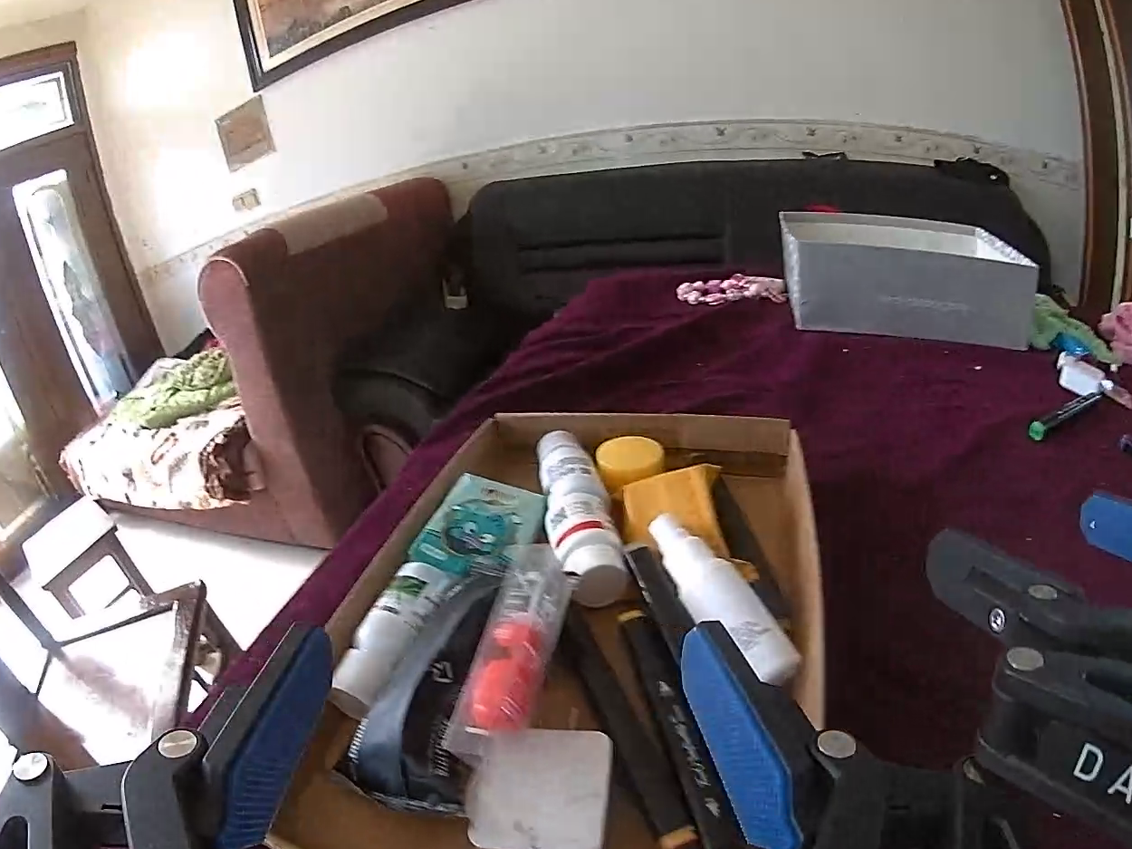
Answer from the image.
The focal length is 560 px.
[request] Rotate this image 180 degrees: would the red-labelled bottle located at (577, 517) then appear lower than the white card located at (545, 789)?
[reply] yes
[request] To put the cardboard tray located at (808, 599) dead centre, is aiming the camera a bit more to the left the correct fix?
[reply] no
